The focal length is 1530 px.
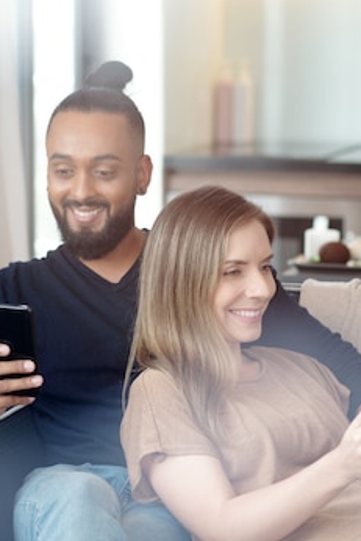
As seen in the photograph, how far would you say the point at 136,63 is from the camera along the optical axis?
182 inches

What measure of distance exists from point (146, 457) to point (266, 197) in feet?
8.00

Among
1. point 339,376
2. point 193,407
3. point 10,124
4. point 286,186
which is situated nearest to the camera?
point 193,407

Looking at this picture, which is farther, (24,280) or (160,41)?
(160,41)

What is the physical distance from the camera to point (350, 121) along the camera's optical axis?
16.5 feet

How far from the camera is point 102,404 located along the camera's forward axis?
2378 mm

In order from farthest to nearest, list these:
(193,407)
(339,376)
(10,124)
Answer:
1. (10,124)
2. (339,376)
3. (193,407)

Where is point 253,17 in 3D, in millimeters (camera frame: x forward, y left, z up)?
(5084, -244, 839)

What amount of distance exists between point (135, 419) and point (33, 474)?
0.79ft

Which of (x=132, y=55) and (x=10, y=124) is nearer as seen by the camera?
(x=10, y=124)

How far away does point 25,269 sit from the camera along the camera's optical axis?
2460mm

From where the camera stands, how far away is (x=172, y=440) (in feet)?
6.74

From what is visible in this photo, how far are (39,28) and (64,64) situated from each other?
0.62ft

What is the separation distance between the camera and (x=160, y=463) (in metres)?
2.07

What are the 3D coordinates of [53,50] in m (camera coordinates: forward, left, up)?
(4.45, 0.37, 0.64)

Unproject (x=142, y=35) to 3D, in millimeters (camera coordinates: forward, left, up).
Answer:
(4598, 113, 706)

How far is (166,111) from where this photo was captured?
15.1ft

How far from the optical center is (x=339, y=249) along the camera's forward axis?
316cm

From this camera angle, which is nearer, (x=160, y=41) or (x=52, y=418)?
(x=52, y=418)

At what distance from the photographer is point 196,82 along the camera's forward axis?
4936 mm

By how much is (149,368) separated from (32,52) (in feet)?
6.23

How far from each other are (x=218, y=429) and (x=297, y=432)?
0.14 metres

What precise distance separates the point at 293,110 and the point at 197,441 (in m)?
3.14
